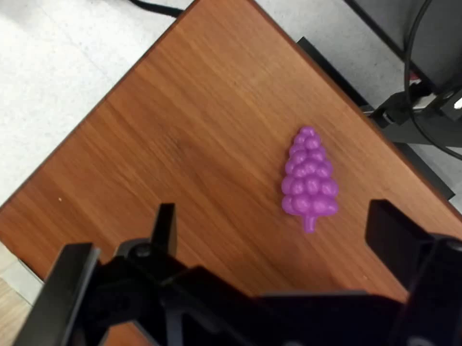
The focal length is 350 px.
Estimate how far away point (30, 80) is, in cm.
117.6
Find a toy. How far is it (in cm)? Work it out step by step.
Position in the image: (309, 184)
Edges: (310, 127), (310, 232)
Size in the image = 232 − 127 = 105 px
True size ≈ 8.6 cm
Distance from the camera = focal length × true size / size in the image = 350 × 8.6 / 105 = 28.7 cm
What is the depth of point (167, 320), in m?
0.097
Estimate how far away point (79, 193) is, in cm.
33.0
